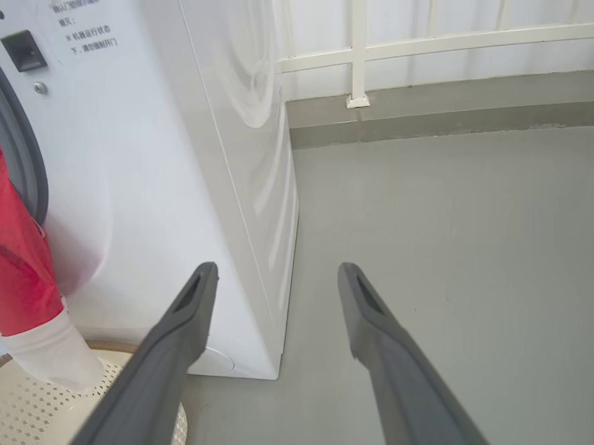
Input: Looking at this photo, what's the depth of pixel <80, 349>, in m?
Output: around 0.296 m
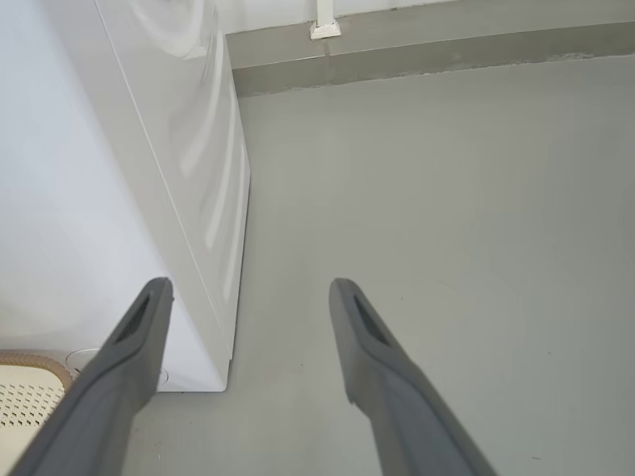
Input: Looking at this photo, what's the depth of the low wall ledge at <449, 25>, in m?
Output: around 1.006 m
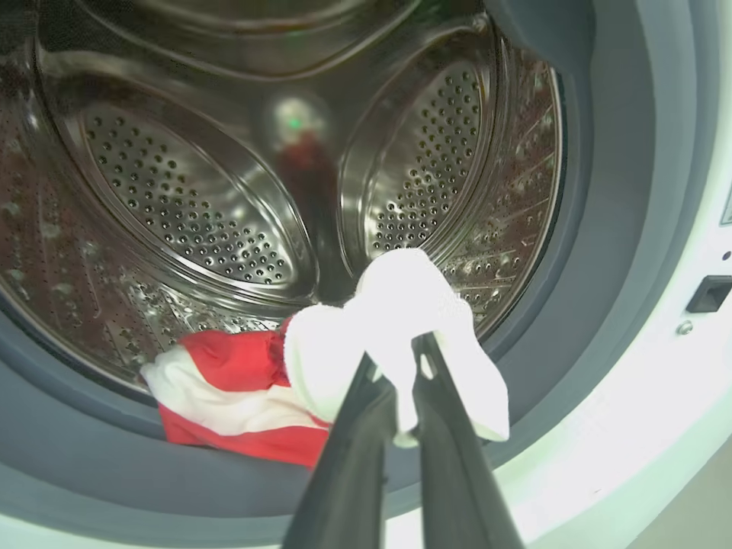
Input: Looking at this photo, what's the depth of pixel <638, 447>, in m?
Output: around 0.195 m
